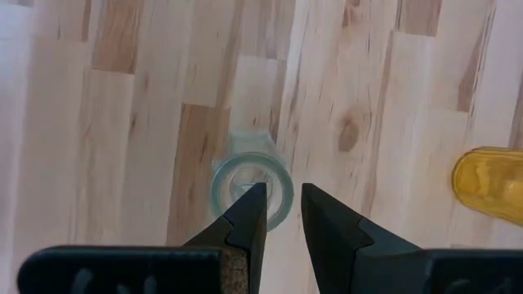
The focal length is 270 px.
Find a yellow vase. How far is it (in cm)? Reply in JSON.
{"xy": [487, 174], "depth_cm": 21.6}
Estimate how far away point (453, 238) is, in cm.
25.5
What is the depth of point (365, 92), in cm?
24.2
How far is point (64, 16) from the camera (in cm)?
22.7
